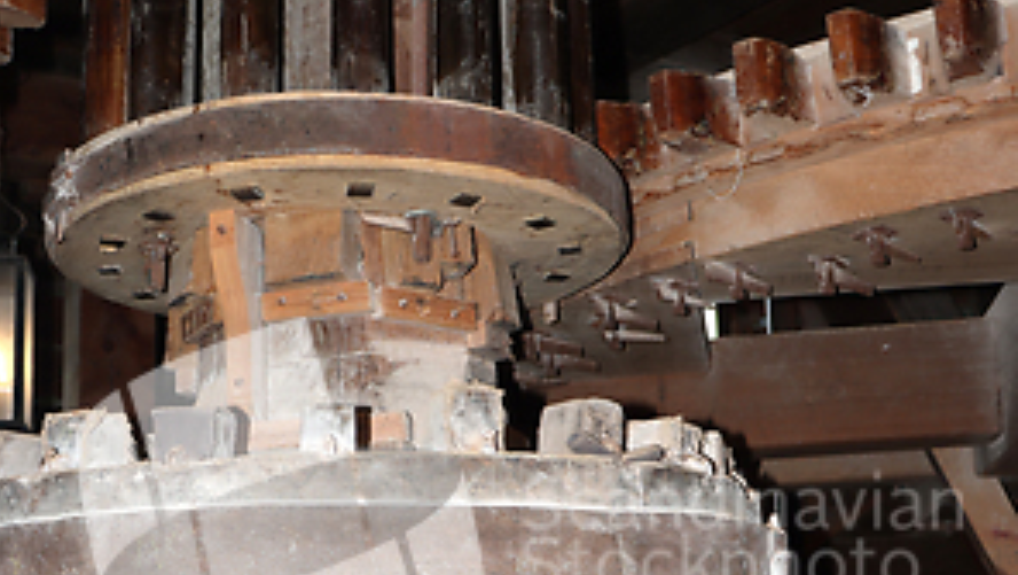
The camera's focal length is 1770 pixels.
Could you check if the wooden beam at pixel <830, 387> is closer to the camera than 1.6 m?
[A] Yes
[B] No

[B] No

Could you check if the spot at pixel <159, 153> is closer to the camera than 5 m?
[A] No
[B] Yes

[B] Yes

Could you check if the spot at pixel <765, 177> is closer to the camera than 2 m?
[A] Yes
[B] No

[B] No

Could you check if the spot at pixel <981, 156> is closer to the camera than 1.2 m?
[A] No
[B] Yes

[A] No

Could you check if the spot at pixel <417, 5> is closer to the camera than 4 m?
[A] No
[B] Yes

[B] Yes

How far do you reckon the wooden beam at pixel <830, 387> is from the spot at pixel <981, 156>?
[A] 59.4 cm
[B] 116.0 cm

[B] 116.0 cm

